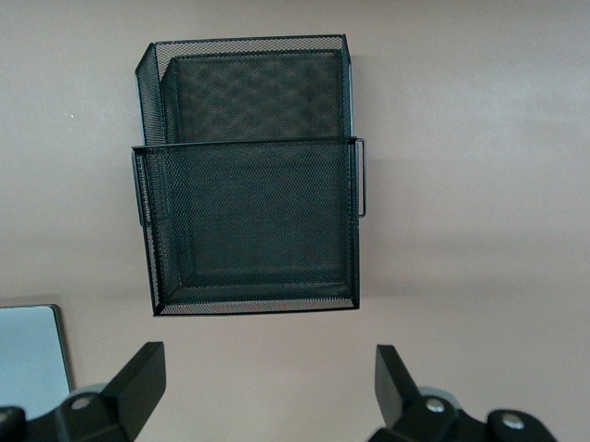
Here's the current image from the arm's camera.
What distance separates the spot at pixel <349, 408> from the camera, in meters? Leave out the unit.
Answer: 0.612
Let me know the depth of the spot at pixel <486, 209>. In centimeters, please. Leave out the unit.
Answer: 55.2
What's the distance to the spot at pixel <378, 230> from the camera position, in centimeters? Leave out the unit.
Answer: 56.0
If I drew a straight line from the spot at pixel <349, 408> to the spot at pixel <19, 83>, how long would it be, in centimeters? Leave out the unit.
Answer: 73.2
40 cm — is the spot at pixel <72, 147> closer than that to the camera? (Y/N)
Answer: N
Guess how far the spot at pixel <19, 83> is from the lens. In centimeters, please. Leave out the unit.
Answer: 53.1
